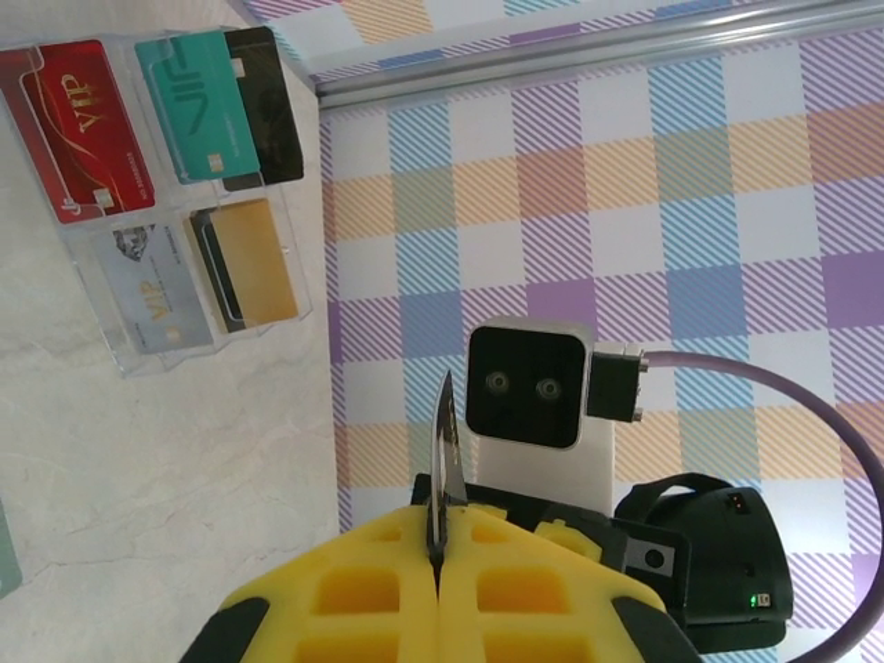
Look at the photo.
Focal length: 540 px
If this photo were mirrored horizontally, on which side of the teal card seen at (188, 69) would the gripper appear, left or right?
left
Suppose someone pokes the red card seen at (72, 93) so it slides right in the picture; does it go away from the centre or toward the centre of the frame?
toward the centre
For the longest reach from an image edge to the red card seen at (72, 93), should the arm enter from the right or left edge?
right
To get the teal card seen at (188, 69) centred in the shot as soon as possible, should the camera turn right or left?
left
